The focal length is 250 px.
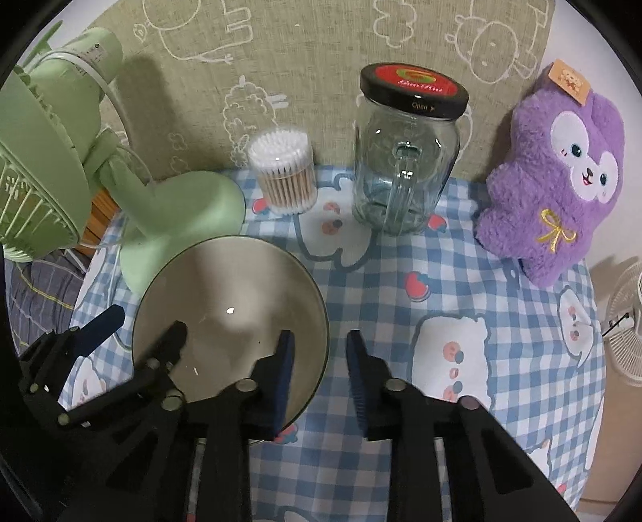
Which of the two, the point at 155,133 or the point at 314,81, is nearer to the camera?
the point at 314,81

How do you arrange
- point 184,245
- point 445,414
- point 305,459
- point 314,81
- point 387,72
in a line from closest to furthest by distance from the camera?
point 445,414 → point 387,72 → point 305,459 → point 314,81 → point 184,245

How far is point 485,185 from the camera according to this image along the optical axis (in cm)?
23.9

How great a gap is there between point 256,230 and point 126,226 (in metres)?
0.180

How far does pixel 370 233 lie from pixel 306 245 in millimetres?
61

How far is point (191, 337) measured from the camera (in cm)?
15.7

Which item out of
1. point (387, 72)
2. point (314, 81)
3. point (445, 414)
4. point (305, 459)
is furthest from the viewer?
point (314, 81)

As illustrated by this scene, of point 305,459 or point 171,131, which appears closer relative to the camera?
point 305,459

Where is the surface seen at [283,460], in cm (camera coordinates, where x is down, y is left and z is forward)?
(13.9, 2.7, 14.7)

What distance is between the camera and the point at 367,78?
0.368 feet

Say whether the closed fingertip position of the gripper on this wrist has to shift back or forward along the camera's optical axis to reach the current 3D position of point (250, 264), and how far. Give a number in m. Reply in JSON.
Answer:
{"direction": "forward", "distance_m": 0.023}

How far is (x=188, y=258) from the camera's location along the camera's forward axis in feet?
0.494

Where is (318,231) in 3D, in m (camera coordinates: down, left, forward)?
(-0.042, 0.000, 0.231)

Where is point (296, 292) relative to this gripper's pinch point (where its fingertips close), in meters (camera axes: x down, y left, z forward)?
(-0.027, 0.014, 0.013)

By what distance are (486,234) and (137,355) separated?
30.4 cm

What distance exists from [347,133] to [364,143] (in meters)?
0.097

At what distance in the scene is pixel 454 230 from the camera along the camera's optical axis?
0.220 m

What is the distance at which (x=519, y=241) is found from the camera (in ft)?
0.546

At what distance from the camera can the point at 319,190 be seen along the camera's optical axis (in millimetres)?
253

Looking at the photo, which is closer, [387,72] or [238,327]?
[387,72]

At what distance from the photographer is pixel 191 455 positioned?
2.31 inches

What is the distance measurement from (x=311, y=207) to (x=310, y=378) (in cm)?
17.5

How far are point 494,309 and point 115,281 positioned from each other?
0.411 metres

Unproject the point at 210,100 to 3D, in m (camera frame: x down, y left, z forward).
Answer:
(-0.185, 0.115, 0.194)

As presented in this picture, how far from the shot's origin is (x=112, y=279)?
0.225m

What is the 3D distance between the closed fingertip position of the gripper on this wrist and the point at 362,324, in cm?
6.7

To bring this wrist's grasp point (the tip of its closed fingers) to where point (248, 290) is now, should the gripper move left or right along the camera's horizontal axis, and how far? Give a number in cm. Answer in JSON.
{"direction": "left", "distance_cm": 4.8}
